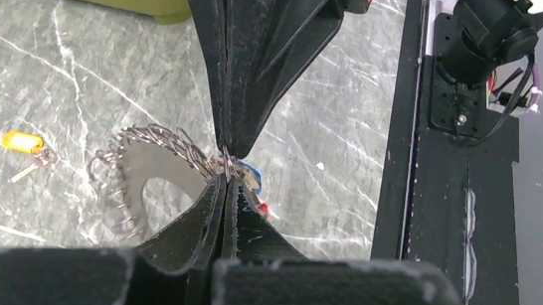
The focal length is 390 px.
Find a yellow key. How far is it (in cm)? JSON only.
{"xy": [18, 141], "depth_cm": 44.8}
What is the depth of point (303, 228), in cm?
42.2
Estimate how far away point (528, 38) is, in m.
0.398
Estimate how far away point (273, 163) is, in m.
0.455
